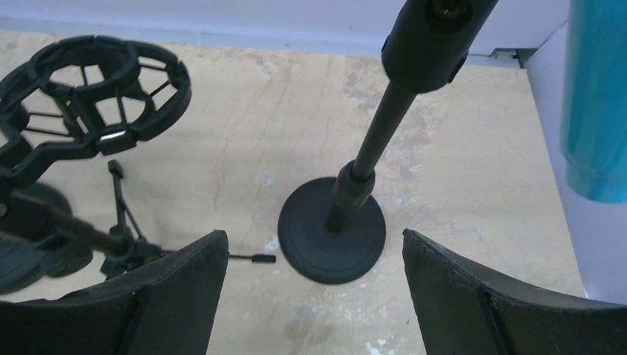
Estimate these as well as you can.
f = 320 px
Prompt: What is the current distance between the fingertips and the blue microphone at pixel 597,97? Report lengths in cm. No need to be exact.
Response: 11 centimetres

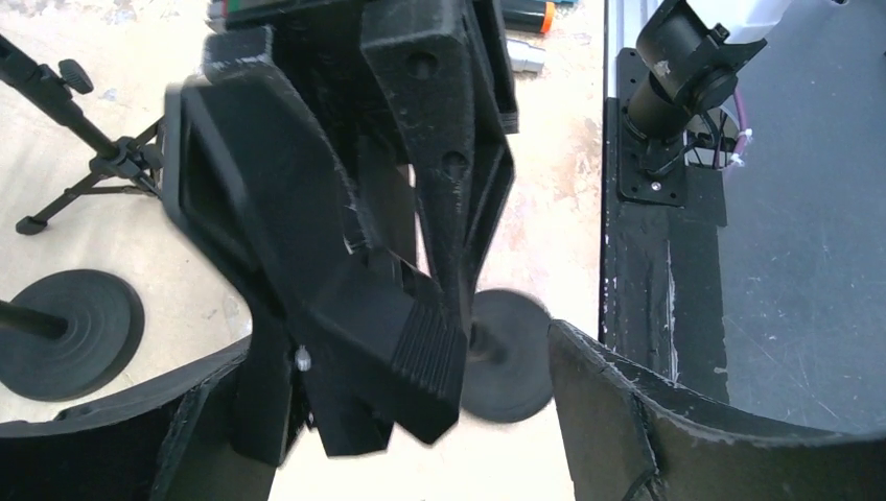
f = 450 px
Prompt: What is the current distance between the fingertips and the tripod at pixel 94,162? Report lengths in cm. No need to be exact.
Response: 37 centimetres

